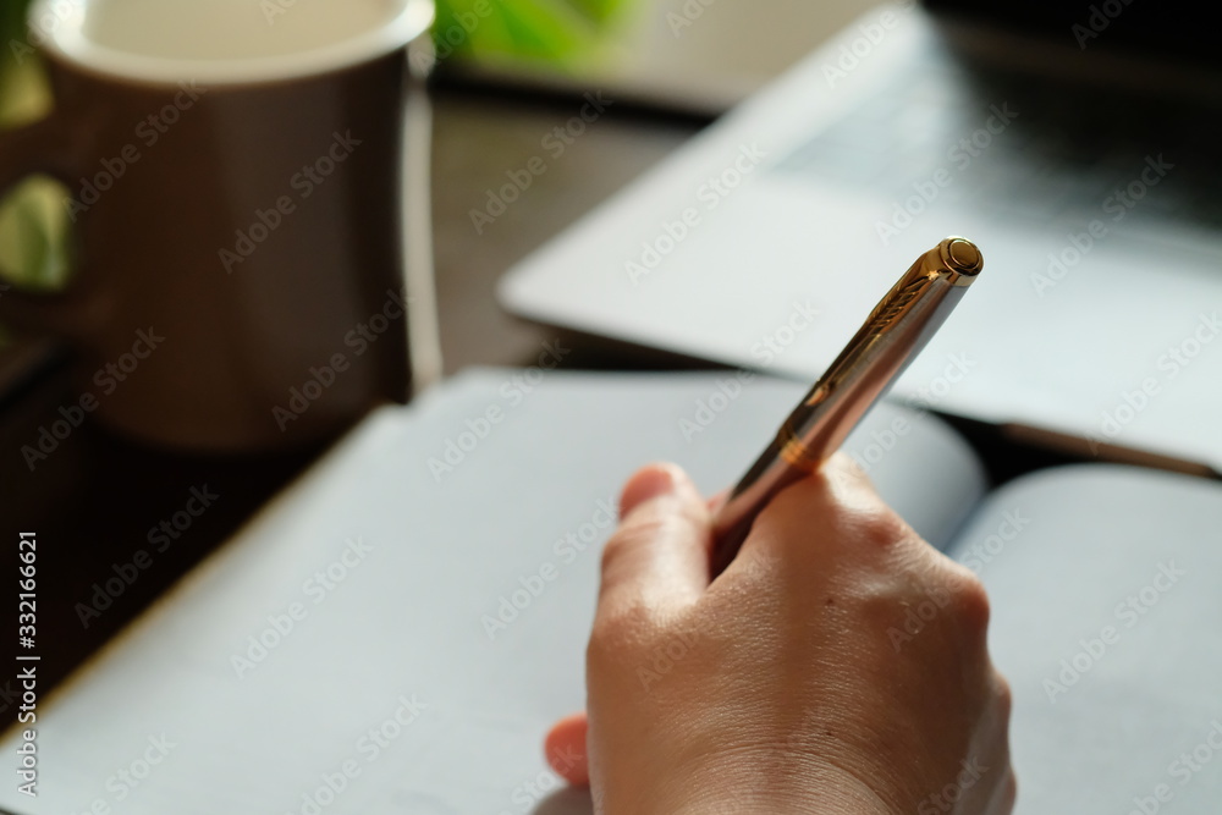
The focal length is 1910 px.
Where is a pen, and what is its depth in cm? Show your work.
Location: (849, 386)
Endpoints: (713, 574), (969, 242)
Apparent size = sqrt((969 - 713)^2 + (574 - 242)^2) = 419 px
Physical size: about 8.3 cm
Distance = focal length * physical size / apparent size = 1910 * 8.3 / 419 = 37.8 cm
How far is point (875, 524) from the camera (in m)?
0.384
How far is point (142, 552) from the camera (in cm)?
49.5
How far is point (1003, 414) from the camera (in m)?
0.522
